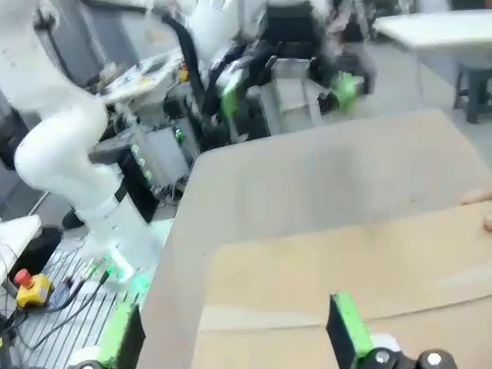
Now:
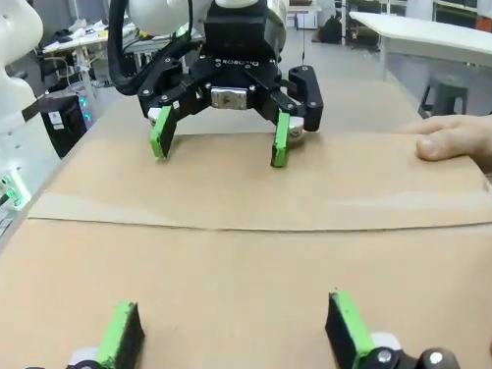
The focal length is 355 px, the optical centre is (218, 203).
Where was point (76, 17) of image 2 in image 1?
[103, 63]
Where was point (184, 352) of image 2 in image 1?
out of view
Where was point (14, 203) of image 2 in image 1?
[116, 277]
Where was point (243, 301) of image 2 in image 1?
out of view
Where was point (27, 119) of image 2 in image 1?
[119, 201]
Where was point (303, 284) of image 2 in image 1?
hidden
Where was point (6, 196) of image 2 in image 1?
[108, 272]
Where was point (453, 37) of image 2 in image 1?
[476, 30]
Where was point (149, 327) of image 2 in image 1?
out of view
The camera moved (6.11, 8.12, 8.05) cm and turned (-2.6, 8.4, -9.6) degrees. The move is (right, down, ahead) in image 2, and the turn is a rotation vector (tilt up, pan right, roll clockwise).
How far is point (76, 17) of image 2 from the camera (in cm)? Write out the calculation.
Match in image 1: (103, 63)
Lens distortion: too large to triangulate
Estimated depth ≈ 410.5 cm
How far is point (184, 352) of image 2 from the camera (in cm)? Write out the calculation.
Match in image 1: out of view, so can't triangulate
Estimated depth ≈ 14.8 cm
